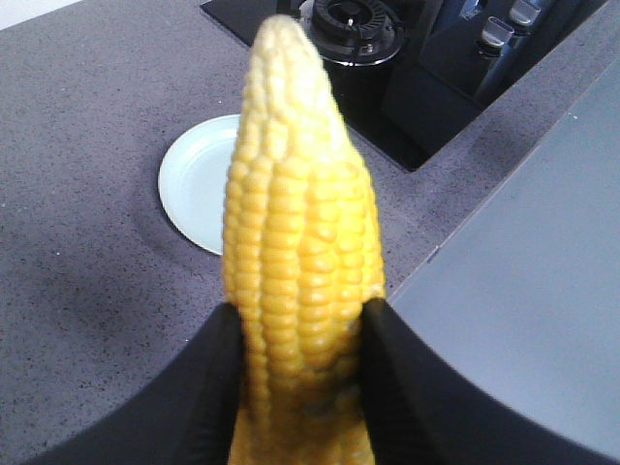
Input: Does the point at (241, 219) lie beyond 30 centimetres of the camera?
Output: no
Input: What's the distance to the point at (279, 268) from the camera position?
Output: 11.3 centimetres
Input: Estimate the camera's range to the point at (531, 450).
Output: 6.3 centimetres
